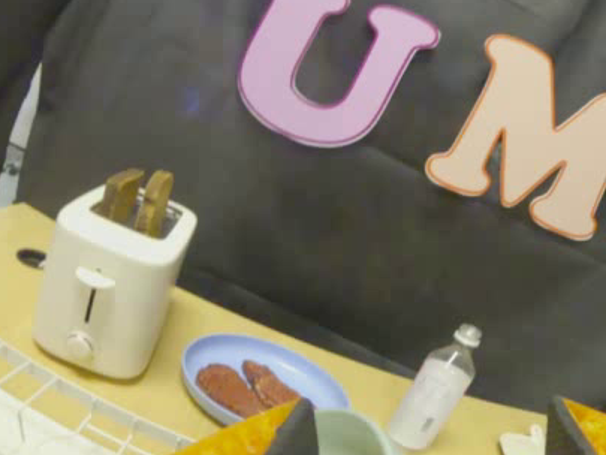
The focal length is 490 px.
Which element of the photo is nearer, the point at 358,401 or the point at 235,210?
the point at 358,401

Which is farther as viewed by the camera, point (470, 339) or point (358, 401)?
point (358, 401)

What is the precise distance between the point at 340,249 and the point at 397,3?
0.522 m

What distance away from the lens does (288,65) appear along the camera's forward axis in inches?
32.89

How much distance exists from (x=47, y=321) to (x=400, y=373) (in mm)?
642

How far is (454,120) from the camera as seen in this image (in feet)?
2.659

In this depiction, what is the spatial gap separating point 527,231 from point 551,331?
0.231m

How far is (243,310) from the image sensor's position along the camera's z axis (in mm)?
905

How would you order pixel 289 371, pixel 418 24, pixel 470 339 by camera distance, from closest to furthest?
1. pixel 470 339
2. pixel 289 371
3. pixel 418 24

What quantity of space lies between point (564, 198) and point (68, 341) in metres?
0.823

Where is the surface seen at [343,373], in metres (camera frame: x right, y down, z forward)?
(0.051, 0.253, 0.717)

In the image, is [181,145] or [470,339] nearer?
[470,339]

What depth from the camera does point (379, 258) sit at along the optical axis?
85.5 cm

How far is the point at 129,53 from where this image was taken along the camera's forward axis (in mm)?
867

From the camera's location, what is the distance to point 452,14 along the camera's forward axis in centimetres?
78.8

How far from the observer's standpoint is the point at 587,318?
0.807m

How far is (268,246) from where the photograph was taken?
88.0 centimetres

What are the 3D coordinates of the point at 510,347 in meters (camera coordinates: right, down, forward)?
(0.377, 0.266, 0.835)

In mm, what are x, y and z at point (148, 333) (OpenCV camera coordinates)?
(-176, 130, 515)

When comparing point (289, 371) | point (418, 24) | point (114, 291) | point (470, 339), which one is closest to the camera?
point (114, 291)

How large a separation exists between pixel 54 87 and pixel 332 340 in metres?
0.809

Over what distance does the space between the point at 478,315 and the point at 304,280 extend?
323 millimetres

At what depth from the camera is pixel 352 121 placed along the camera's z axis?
0.833 m
